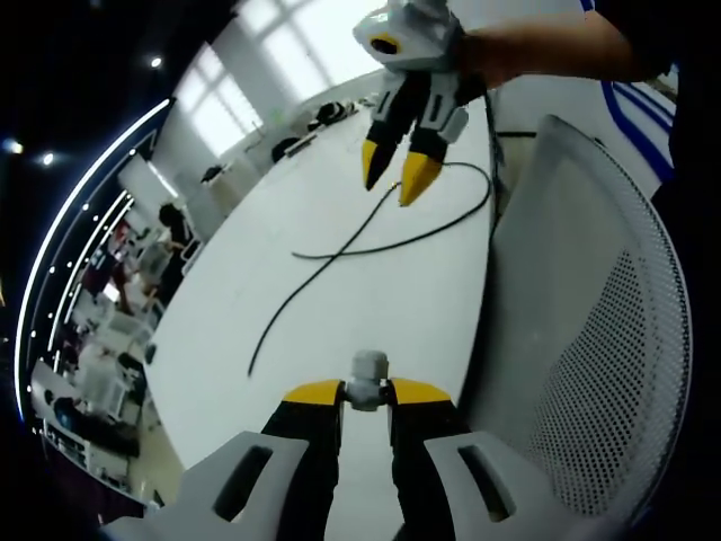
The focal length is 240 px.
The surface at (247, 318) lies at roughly 20.0 in from the camera.
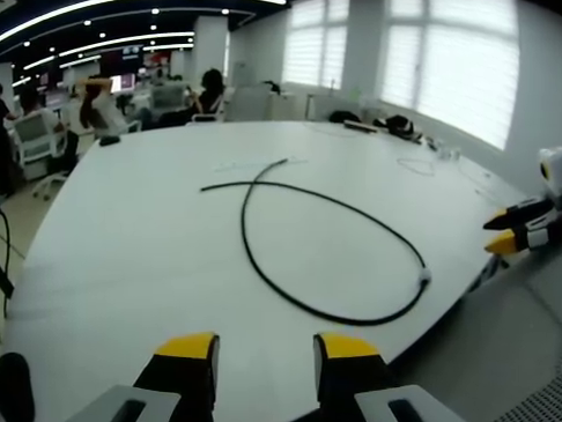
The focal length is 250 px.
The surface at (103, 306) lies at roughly 9.2 in from the camera.
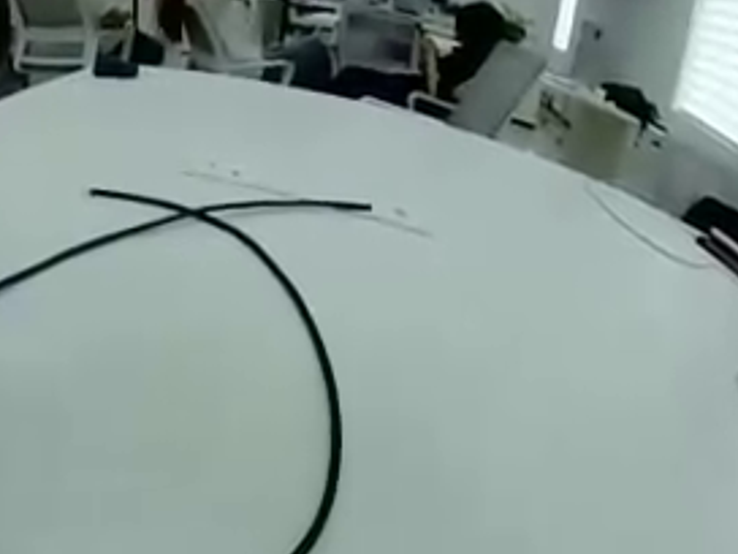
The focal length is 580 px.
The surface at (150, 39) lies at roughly 113.6 in from the camera.
